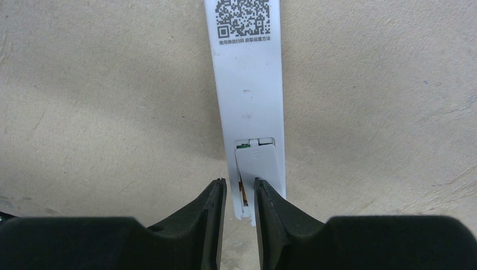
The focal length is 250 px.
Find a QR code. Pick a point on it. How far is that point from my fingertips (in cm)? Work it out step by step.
Where the fingertips would meet: at (239, 181), depth ≈ 14.8 cm
QR code: at (242, 16), depth ≈ 11.5 cm
Ahead = object depth - fingertip depth = 11.5 - 14.8 = -3.3 cm
Right of the fingertips ≈ 0.2 cm
Down from the fingertips ≈ -8.4 cm
Total distance = sqrt(ahead^2 + right^2 + down^2) = sqrt((-3.3)^2 + 0.2^2 + (-8.4)^2) = 9.0 cm
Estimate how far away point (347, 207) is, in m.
0.186
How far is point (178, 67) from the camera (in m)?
0.146
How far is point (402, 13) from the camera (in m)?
0.131
